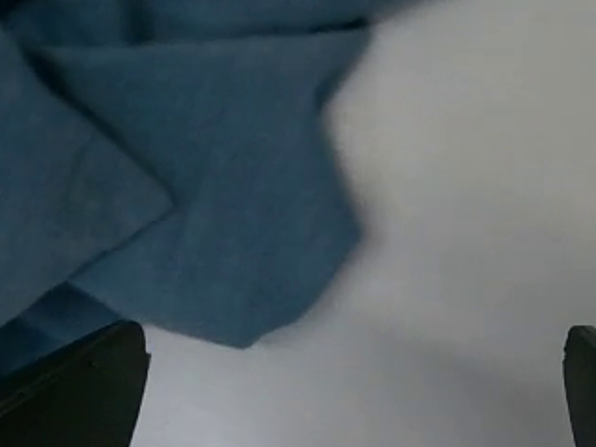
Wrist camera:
**How much distance separates the camera from the spot at pixel (x=47, y=376)?
A. 11cm B. 21cm C. 6cm D. 38cm**
A. 11cm

**What depth does the camera see the spot at pixel (x=324, y=53) at?
A. 28cm B. 46cm**
A. 28cm

**Is the separation between the spot at pixel (x=475, y=412) and the camera under 20cm?
A. No B. Yes**
A. No

